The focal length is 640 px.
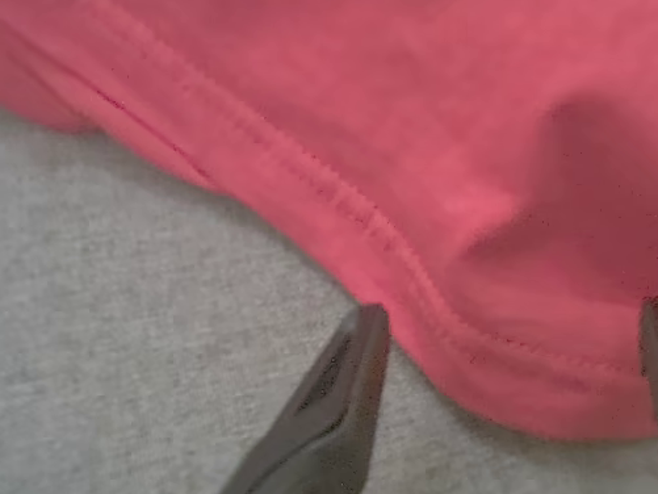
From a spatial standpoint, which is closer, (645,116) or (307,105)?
(645,116)

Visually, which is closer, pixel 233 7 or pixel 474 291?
pixel 474 291

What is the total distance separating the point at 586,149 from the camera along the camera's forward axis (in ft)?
0.31

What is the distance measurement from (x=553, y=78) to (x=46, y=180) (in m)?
0.11

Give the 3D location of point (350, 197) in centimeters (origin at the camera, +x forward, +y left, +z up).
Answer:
(13.0, -0.4, 1.0)

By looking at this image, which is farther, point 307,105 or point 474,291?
point 307,105

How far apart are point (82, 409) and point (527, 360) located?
0.251ft

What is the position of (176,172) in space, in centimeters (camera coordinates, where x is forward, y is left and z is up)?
(14.7, 3.0, 1.5)

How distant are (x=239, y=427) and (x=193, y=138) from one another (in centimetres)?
6.0

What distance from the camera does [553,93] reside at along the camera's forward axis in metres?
0.10

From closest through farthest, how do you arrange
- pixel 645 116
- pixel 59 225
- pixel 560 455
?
1. pixel 645 116
2. pixel 560 455
3. pixel 59 225

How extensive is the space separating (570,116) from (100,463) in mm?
95

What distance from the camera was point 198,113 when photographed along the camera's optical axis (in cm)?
14.1

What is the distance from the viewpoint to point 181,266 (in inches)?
5.54

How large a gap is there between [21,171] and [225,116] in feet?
0.16

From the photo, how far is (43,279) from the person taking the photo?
13.9 cm

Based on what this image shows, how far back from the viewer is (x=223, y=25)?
13.3cm

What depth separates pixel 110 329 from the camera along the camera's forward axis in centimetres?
13.2

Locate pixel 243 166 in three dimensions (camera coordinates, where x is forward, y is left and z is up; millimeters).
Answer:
(141, 16, 16)

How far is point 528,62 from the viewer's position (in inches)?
3.94

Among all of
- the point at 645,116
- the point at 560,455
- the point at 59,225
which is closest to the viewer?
the point at 645,116

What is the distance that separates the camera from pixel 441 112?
11.3 centimetres

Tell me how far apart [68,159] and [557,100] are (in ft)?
0.36
